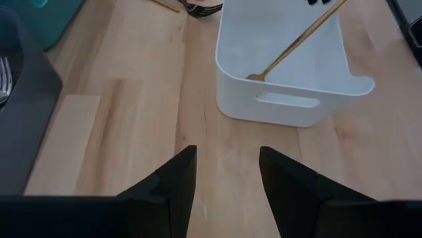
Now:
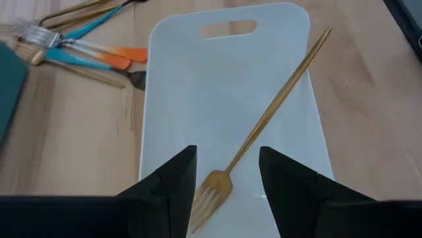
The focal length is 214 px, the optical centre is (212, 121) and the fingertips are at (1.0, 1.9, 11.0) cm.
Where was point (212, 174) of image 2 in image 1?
[250, 76]
